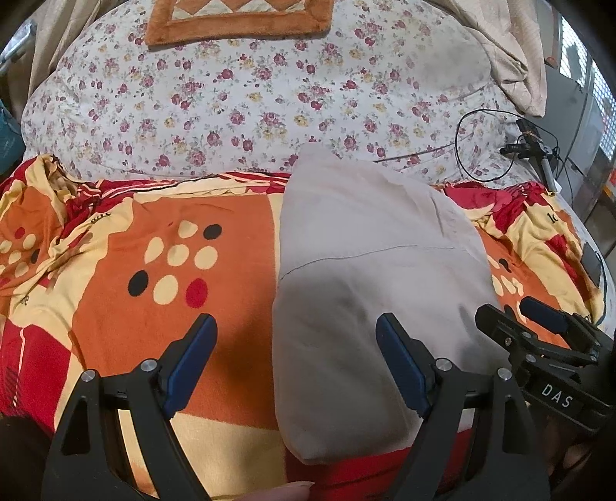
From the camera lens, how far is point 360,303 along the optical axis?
0.151 meters

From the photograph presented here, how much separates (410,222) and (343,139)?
0.891ft

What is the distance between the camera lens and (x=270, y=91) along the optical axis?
15.05 inches

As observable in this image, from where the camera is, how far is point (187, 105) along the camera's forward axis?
14.30 inches

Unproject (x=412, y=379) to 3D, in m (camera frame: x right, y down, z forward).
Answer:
(0.042, 0.046, 0.069)

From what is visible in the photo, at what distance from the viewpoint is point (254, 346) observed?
19.4 centimetres

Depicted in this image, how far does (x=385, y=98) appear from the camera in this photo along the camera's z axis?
411mm

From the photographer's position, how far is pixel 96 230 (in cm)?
27.7

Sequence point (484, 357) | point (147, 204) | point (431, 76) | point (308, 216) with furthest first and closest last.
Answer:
point (431, 76) > point (147, 204) > point (308, 216) > point (484, 357)

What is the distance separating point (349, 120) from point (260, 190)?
224 mm

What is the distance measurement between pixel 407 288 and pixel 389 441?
106mm

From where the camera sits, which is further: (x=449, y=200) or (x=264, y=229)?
(x=264, y=229)

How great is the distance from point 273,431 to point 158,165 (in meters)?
0.471

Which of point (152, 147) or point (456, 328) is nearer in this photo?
point (456, 328)

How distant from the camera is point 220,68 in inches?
13.77

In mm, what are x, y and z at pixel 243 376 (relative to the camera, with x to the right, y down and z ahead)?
(-44, 103, 174)

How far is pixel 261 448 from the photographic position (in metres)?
0.134

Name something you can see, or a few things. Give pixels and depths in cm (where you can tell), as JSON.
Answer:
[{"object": "beige garment", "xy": [370, 278], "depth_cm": 16.4}, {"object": "beige cloth", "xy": [516, 58]}, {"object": "floral quilt", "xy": [239, 100], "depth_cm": 37.6}]
